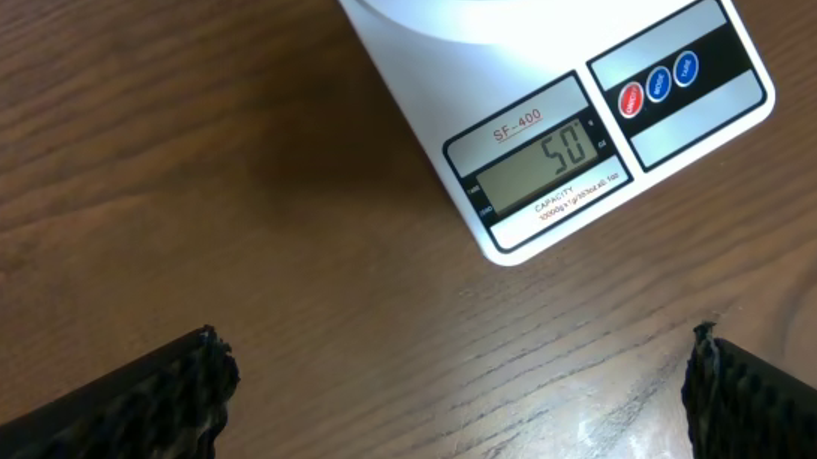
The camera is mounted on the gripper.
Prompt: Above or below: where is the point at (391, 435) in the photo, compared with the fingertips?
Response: below

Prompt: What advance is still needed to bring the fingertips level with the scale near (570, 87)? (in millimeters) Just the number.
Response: 137

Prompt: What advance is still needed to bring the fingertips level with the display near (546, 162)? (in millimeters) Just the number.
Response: 124

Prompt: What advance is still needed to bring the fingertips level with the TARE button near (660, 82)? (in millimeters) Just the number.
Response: 141

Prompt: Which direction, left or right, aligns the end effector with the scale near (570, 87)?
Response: right

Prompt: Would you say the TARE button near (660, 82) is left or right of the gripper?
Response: right

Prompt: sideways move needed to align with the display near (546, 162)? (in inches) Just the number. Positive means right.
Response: 1.4

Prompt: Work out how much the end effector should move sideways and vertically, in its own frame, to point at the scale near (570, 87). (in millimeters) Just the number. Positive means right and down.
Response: [47, -21]

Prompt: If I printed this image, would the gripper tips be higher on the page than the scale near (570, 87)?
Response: no

